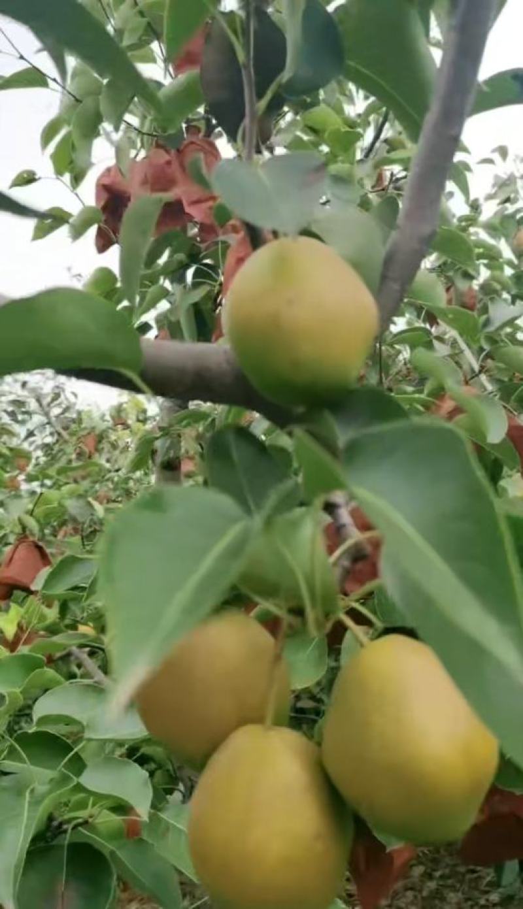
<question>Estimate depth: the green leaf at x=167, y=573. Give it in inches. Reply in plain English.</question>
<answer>Judging by eye, the green leaf at x=167, y=573 is 21.5 in from the camera.</answer>
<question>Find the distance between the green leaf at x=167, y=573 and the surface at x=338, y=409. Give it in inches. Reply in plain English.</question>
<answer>The green leaf at x=167, y=573 and the surface at x=338, y=409 sit about 5.8 in from each other.</answer>
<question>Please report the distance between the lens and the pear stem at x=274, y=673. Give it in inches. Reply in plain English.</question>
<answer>The pear stem at x=274, y=673 sits 26.1 in from the camera.</answer>
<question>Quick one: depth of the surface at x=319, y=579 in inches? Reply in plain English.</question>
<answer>Measured from the camera, the surface at x=319, y=579 is 24.9 in away.</answer>
